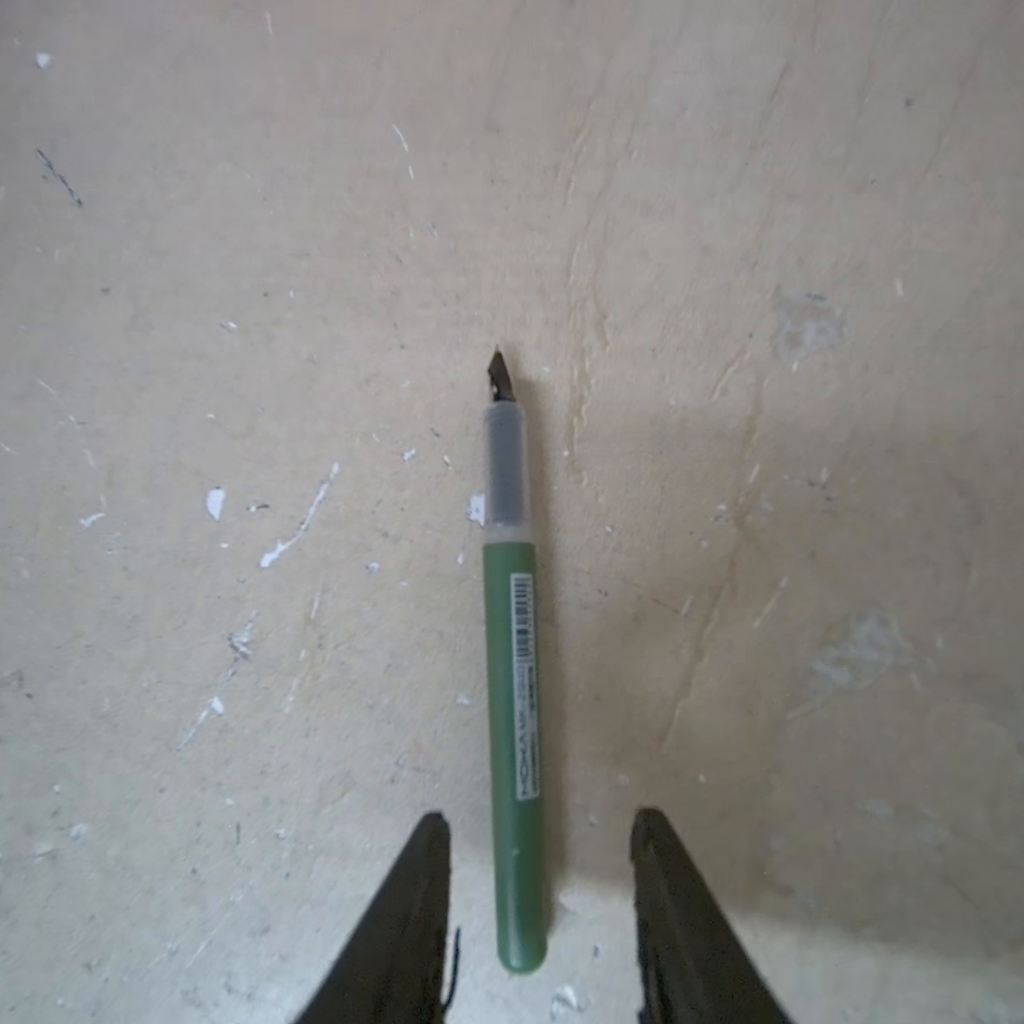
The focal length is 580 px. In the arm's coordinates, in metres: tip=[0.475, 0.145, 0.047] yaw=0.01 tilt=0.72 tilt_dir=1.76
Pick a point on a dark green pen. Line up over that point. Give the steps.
Dark green pen: at (514, 718)
Spot straight below the gripper: (559, 807)
Gap right in the picture ≈ -0.009 m
Gap up in the picture ≈ 0.018 m
Picture right, in the arm's axes = (cos(yaw), sin(yaw)) = (cos(0.01), sin(0.01)) = (1.000, 0.010)
Picture up, in the arm's axes = (-sin(yaw), cos(yaw)) = (-0.010, 1.000)
Move = gap right × picture right + gap up × picture up = -0.009 × (1.000, 0.010) + 0.018 × (-0.010, 1.000) = (-0.009, 0.018) m
Goal = tip + move = (0.475, 0.145) + (-0.009, 0.018) = (0.466, 0.163) m
Distance to move = √((-0.009)² + 0.018²) = 0.02012 m
Lined up before moving (within 0.02 m)? 0.02012 ≥ 0.02, so no
